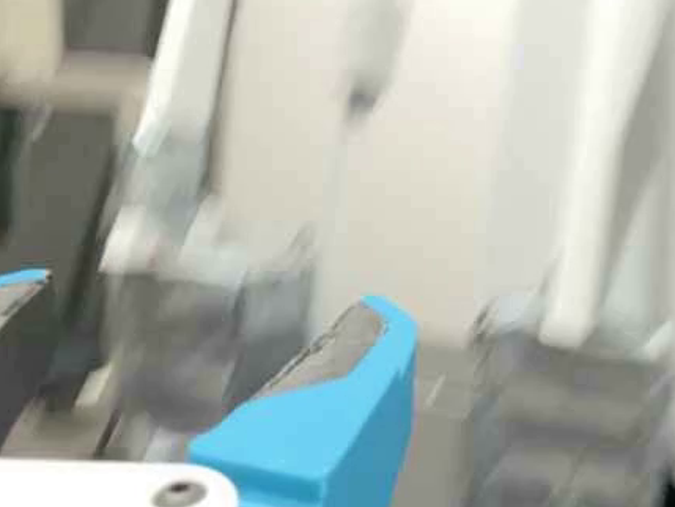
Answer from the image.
Operator: What depth does the camera see the spot at (269, 340) at? Round it.
Robot: approximately 0.45 m
Operator: Is the spot at (427, 167) or the spot at (589, 422) the nearer one?
Robot: the spot at (589, 422)
Operator: Say the depth of the spot at (27, 10). Round it.
Robot: approximately 0.49 m
Operator: Which is the closer of the two, the spot at (10, 37) or the spot at (562, 400)?
Robot: the spot at (562, 400)
Operator: i need the depth for the spot at (669, 81)
Round it.
Robot: approximately 0.37 m
Operator: How far is the spot at (669, 81) away from the spot at (427, 167)? Round it.
Robot: approximately 0.63 m
Operator: I need the actual distance from the spot at (562, 400) to the spot at (269, 340), not the on-screen one. Round it.
Robot: approximately 0.19 m
